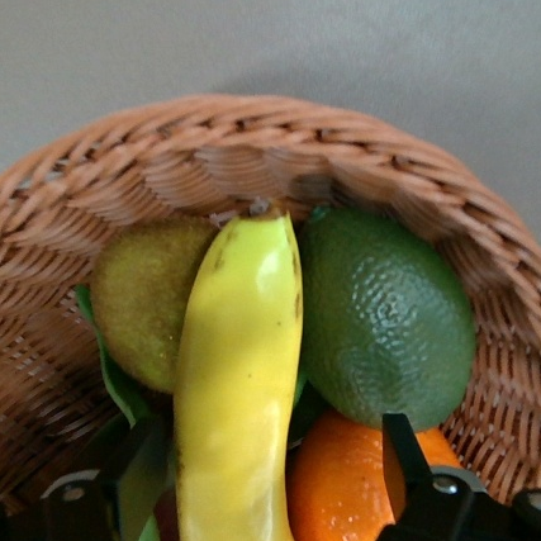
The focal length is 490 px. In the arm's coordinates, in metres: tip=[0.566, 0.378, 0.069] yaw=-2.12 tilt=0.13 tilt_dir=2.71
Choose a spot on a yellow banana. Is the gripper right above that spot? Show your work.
Yellow banana: at (240, 392)
Spot straight below the gripper: (273, 432)
Error right in the picture ≈ -0.008 m
Error up in the picture ≈ 0.027 m
Picture right, in the arm's axes = (cos(yaw), sin(yaw)) = (cos(-2.12), sin(-2.12)) = (-0.522, -0.853)
Picture up, in the arm's axes = (-sin(yaw), cos(yaw)) = (0.853, -0.522)
Move = error right · picture right + error up · picture up = -0.008 · (-0.522, -0.853) + 0.027 · (0.853, -0.522) = (0.027, -0.007) m
New position = tip + move = (0.566, 0.378) + (0.027, -0.007) = (0.593, 0.371) m
Length of the move = √(0.027² + (-0.007)²) = 0.028 m
Lined up (within 0.02 m)? 0.028 ≥ 0.02, so no
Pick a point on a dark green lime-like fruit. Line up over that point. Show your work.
Dark green lime-like fruit: at (385, 316)
Spot straight below the gripper: (273, 432)
Error right in the picture ≈ 0.035 m
Error up in the picture ≈ 0.042 m
Picture right, in the arm's axes = (cos(yaw), sin(yaw)) = (cos(-2.12), sin(-2.12)) = (-0.522, -0.853)
Picture up, in the arm's axes = (-sin(yaw), cos(yaw)) = (0.853, -0.522)
Move = error right · picture right + error up · picture up = 0.035 · (-0.522, -0.853) + 0.042 · (0.853, -0.522) = (0.018, -0.052) m
New position = tip + move = (0.566, 0.378) + (0.018, -0.052) = (0.584, 0.326) m
Length of the move = √(0.018² + (-0.052)²) = 0.055 m
Lined up to begin with (within 0.02 m)? 0.055 ≥ 0.02, so no
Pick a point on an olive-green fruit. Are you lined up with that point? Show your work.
Olive-green fruit: at (145, 304)
Spot straight below the gripper: (273, 432)
Error right in the picture ≈ -0.042 m
Error up in the picture ≈ 0.044 m
Picture right, in the arm's axes = (cos(yaw), sin(yaw)) = (cos(-2.12), sin(-2.12)) = (-0.522, -0.853)
Picture up, in the arm's axes = (-sin(yaw), cos(yaw)) = (0.853, -0.522)
Move = error right · picture right + error up · picture up = -0.042 · (-0.522, -0.853) + 0.044 · (0.853, -0.522) = (0.059, 0.013) m
New position = tip + move = (0.566, 0.378) + (0.059, 0.013) = (0.625, 0.391) m
Length of the move = √(0.059² + 0.013²) = 0.060 m
Lined up (within 0.02 m)? 0.060 ≥ 0.02, so no
